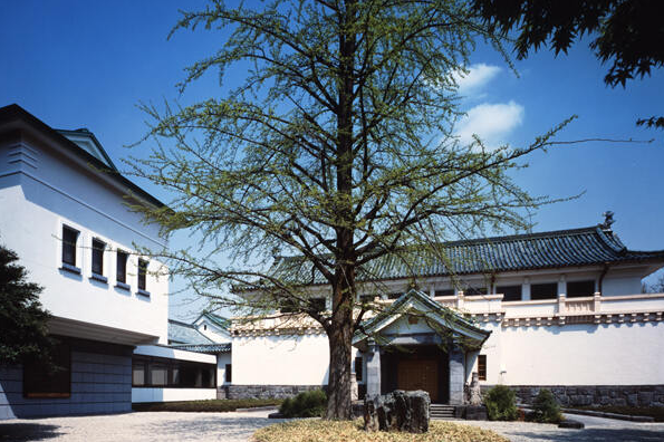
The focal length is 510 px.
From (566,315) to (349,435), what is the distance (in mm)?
17728

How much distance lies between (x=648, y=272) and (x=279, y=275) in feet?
66.7

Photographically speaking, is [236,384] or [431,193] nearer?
[431,193]

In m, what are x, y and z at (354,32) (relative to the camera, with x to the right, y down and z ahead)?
(0.42, -3.49, 9.56)

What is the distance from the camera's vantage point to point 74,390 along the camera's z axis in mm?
17948

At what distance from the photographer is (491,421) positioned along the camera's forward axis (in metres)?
16.4

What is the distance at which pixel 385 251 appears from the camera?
9819mm

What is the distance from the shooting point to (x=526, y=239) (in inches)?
1118

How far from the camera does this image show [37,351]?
10.0m

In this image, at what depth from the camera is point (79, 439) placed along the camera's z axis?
35.0ft

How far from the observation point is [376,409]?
30.2ft

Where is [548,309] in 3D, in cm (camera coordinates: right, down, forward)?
(989, 405, 2350)

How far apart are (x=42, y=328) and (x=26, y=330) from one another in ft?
1.04

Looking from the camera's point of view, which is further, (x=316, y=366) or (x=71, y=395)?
(x=316, y=366)

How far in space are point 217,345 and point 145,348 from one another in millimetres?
8705

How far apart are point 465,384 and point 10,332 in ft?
51.4

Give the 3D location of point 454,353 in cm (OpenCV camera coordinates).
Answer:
(467, 503, 1956)

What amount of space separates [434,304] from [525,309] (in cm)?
712

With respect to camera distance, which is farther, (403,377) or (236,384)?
(236,384)

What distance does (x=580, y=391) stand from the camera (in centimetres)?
2225

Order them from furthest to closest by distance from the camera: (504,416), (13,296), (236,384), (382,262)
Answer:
(236,384) → (504,416) → (382,262) → (13,296)

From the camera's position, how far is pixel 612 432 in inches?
504

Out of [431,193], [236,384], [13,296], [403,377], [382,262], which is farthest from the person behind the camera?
[236,384]
